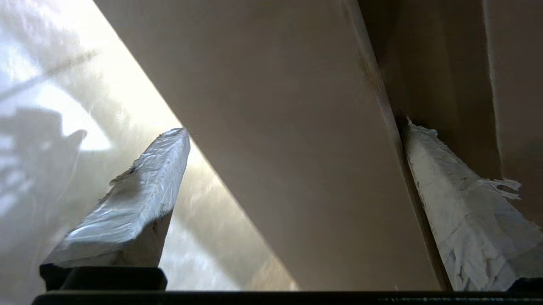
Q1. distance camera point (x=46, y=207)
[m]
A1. 0.397 m.

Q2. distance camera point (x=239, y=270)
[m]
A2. 0.628 m.

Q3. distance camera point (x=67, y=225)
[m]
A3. 0.416 m.

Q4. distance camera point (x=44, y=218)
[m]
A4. 0.398 m.

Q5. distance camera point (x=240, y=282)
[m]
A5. 0.639 m.

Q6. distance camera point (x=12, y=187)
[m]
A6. 0.375 m.

